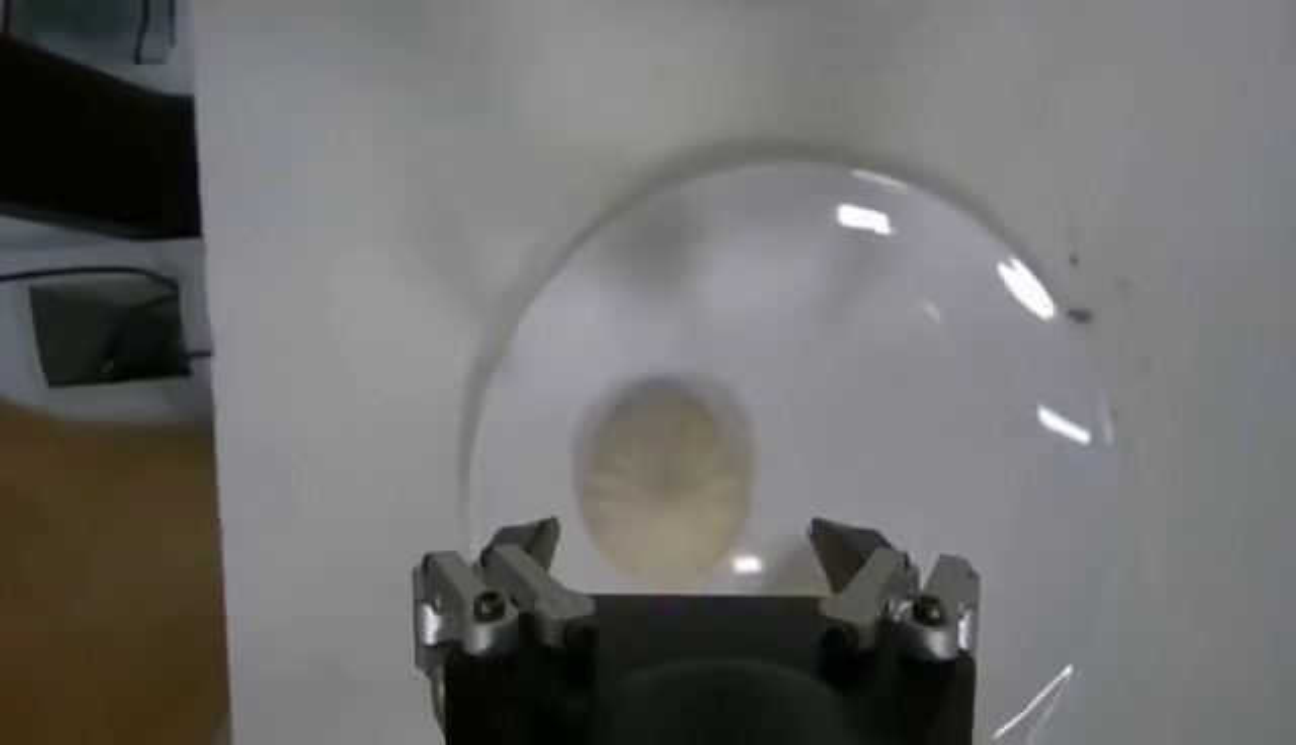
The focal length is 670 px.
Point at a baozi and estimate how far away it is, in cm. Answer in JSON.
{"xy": [665, 474], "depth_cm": 31.9}
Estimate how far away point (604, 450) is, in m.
0.316
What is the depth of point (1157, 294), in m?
0.345
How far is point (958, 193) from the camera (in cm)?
33.7
